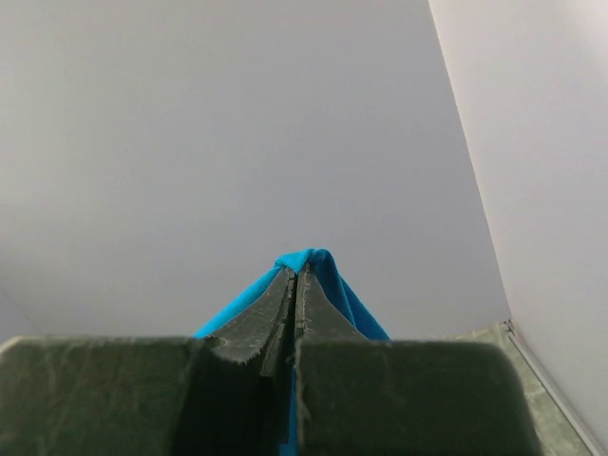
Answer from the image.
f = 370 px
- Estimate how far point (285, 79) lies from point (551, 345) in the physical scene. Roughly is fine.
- 732mm
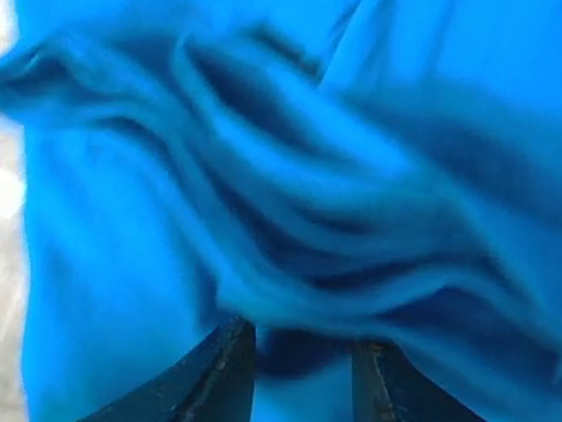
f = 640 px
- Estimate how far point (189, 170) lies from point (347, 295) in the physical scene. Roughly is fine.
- 49mm
